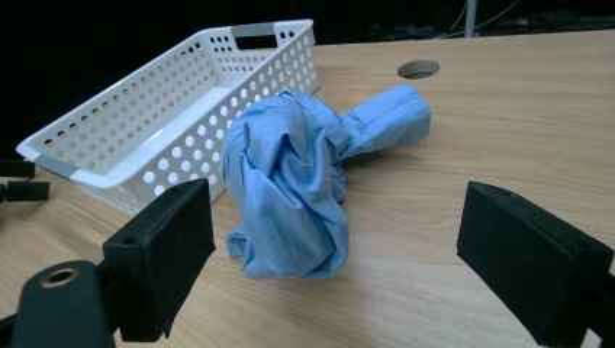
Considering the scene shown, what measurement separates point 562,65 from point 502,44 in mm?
82

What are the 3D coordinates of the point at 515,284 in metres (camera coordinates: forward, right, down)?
(0.073, 0.049, 0.026)

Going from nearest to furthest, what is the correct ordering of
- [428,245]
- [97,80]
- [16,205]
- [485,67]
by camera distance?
1. [428,245]
2. [485,67]
3. [16,205]
4. [97,80]

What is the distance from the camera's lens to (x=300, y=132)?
153 mm

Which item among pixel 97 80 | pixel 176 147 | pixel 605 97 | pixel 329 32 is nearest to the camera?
pixel 176 147

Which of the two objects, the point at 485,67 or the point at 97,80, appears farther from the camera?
the point at 97,80

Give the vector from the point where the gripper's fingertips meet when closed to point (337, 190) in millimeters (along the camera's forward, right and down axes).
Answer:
(138, 15, 7)

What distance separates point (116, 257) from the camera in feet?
0.20

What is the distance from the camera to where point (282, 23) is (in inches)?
15.73

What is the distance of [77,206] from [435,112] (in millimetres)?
412

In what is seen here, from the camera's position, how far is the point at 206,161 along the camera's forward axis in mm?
284

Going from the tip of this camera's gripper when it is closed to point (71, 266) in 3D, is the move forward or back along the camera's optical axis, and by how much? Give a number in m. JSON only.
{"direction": "back", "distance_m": 0.052}

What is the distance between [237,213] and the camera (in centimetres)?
28.7

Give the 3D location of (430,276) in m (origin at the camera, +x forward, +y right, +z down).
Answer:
(0.201, 0.079, 0.066)

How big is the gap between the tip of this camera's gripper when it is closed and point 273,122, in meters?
0.06

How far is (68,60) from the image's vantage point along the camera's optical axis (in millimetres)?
941

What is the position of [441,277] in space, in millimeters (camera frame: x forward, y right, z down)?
(199, 85, 66)

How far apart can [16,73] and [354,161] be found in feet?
3.33

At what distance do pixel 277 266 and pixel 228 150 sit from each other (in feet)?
0.32

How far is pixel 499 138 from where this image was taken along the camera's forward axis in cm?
27.4

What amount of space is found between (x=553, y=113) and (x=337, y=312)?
0.26 meters

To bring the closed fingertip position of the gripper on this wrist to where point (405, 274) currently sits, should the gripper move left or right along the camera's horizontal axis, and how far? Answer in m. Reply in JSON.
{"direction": "right", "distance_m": 0.056}

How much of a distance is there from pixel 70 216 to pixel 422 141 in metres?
0.39

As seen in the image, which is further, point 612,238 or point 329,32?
point 329,32

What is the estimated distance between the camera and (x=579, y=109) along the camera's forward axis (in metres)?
0.28

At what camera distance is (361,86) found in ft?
1.31
